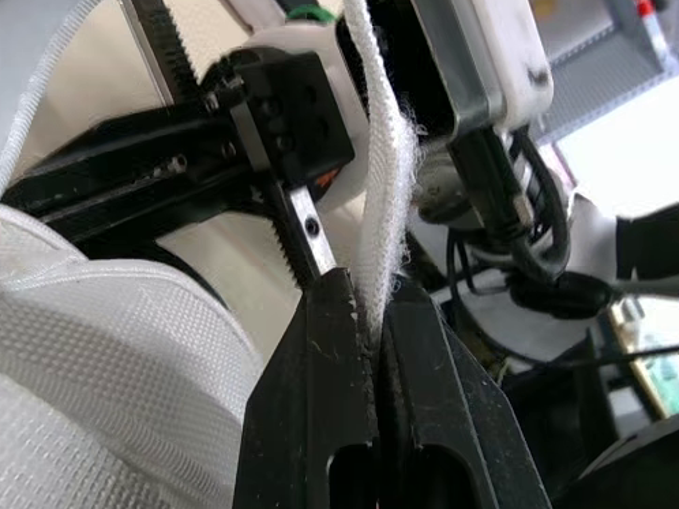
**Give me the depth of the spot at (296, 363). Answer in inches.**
2.7 inches

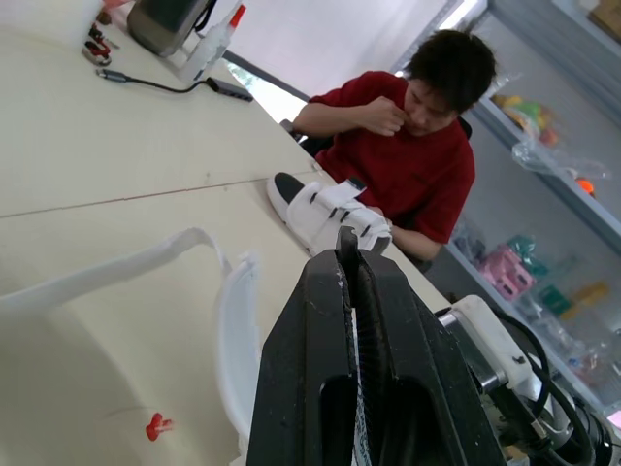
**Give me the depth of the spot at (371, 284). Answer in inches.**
3.0 inches

